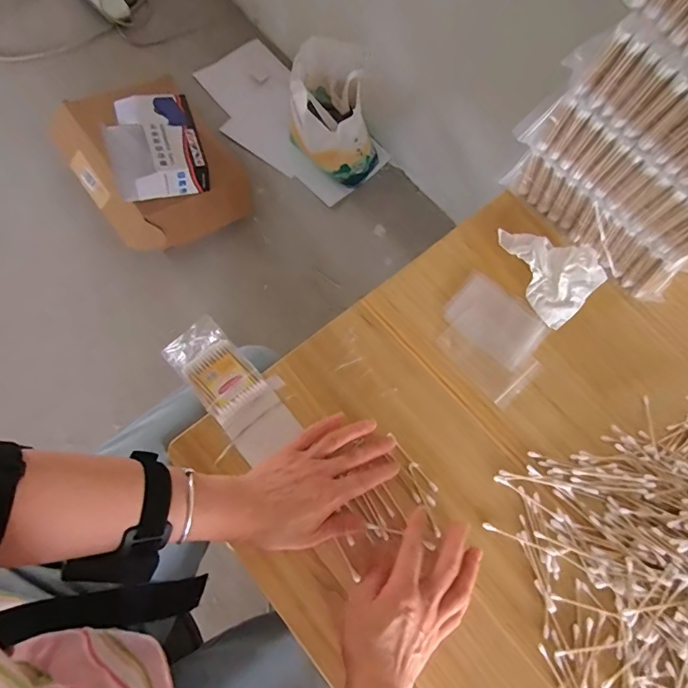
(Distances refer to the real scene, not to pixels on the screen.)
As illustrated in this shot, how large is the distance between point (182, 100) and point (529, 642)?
1664mm

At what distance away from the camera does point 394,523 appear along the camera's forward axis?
48.1cm

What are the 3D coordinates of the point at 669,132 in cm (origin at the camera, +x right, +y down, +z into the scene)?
(30.0, -19.6, 43.2)

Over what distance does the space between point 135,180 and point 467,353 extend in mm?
1175

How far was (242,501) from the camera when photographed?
418 millimetres

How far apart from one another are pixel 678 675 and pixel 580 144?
54.7cm

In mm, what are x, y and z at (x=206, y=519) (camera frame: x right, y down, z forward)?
(-114, 146, 388)

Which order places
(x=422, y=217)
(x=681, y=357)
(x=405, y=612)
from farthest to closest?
(x=422, y=217) → (x=681, y=357) → (x=405, y=612)

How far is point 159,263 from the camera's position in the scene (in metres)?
1.468

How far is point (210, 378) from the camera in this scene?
0.513 m

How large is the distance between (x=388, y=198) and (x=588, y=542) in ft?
3.854

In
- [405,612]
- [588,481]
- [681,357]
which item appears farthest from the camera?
[681,357]

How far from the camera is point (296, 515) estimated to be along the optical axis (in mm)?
425

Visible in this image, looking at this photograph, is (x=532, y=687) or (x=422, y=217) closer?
(x=532, y=687)

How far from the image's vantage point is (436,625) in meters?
0.420

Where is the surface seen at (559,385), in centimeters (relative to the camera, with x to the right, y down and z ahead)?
(25.4, 5.0, 55.3)

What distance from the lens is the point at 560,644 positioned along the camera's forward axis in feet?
1.508

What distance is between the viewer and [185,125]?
1437mm

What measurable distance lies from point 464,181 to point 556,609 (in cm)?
125.8

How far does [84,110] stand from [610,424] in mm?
2112

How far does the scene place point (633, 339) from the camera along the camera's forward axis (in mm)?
574

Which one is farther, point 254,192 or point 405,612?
point 254,192

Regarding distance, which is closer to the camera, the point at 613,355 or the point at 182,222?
the point at 613,355
